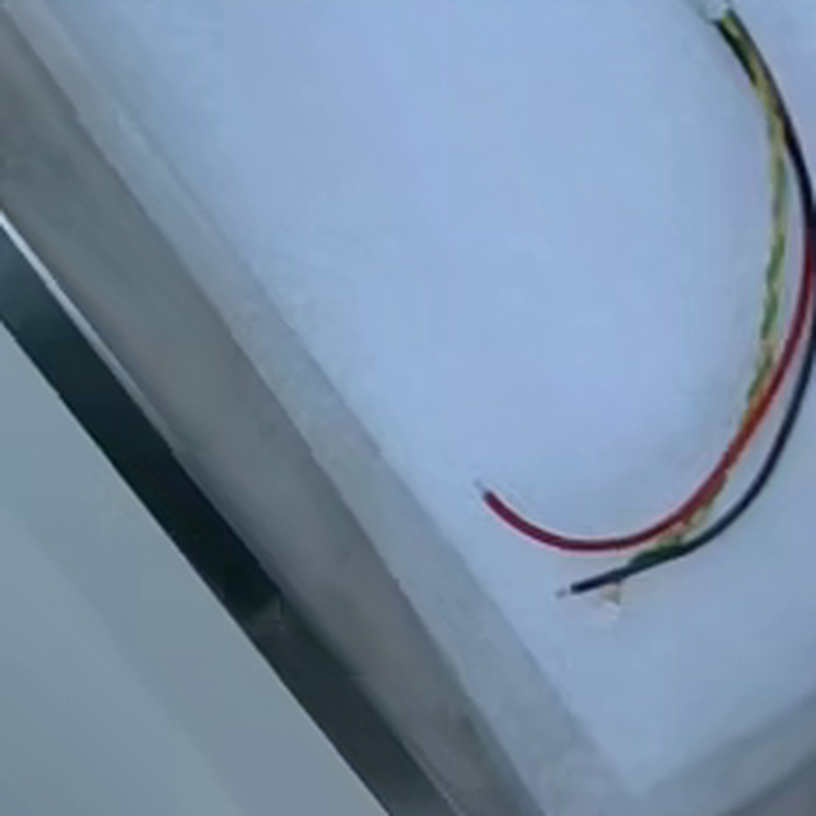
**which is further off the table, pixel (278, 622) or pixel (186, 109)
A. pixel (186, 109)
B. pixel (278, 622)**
B.

